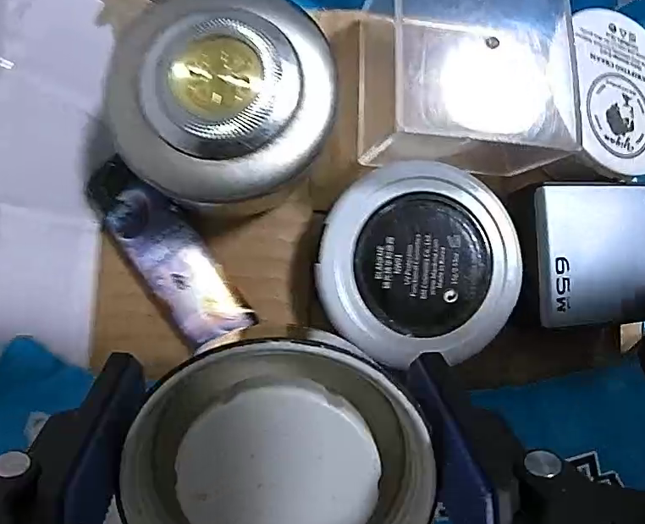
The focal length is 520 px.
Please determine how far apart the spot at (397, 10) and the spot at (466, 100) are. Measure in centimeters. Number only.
3

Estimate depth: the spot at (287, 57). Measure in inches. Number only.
5

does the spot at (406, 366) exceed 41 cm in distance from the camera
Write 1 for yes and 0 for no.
0

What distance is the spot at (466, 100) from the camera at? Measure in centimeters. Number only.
14

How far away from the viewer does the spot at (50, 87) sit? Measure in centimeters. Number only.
16

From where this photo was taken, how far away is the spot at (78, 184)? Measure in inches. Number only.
7

